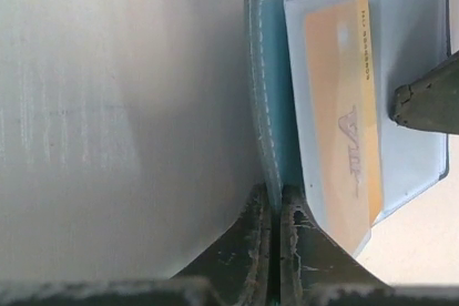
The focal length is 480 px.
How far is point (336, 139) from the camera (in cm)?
15.2
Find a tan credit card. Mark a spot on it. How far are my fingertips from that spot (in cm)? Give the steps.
Where the fingertips would meet: at (276, 196), depth ~ 14.9 cm
Tan credit card: at (336, 26), depth ~ 14.8 cm
Forward = object depth - fingertip depth = 14.8 - 14.9 = -0.1 cm
Right of the fingertips ~ 1.9 cm
Down from the fingertips ~ -5.3 cm
Straight-line distance = sqrt(forward**2 + right**2 + down**2) = sqrt((-0.1)**2 + 1.9**2 + (-5.3)**2) = 5.6 cm
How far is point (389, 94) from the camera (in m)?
0.19
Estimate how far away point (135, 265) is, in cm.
12.1
